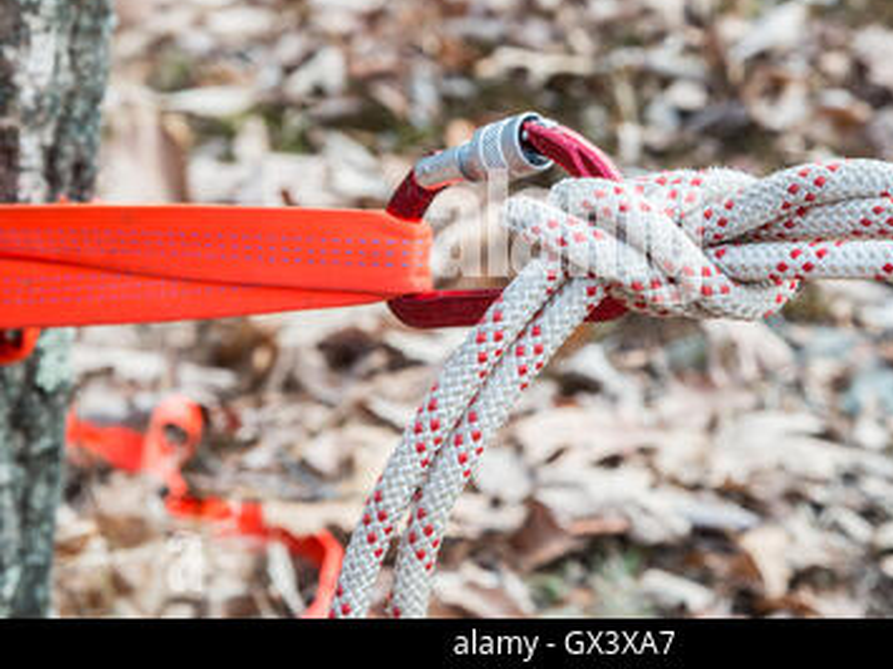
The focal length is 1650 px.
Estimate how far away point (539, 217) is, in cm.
43.6
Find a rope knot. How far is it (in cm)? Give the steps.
Pixel: (652, 240)
Endpoints: (509, 204), (798, 282)
Size in pixels = √((798 − 509)² + (282 − 204)²) = 299 px
Real size ≈ 8.0 cm
Distance from the camera = focal length × real size ÷ size in pixels = 1650 × 8.0 ÷ 299 = 44.1 cm
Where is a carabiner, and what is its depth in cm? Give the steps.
Pixel: (476, 164)
Endpoints: (401, 320), (552, 121)
Size in pixels = √((552 − 401)² + (320 − 121)²) = 250 px
Real size ≈ 6.7 cm
Distance from the camera = focal length × real size ÷ size in pixels = 1650 × 6.7 ÷ 250 = 44.2 cm
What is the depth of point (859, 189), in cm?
43.3
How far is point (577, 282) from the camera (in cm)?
44.1
